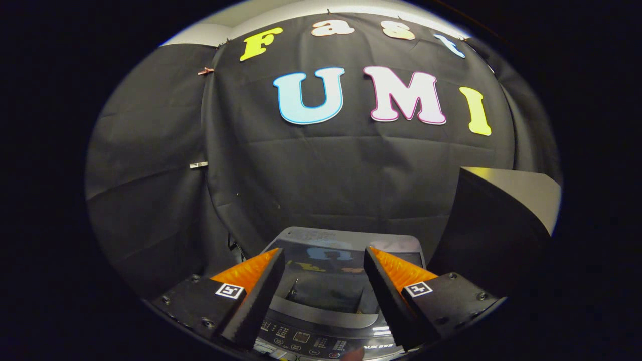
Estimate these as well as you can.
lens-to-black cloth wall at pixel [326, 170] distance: 69 cm.
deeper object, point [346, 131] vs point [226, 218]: Point [226, 218].
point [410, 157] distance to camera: 61 cm.
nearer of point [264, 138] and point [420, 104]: Point [420, 104].
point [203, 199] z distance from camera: 78 cm.
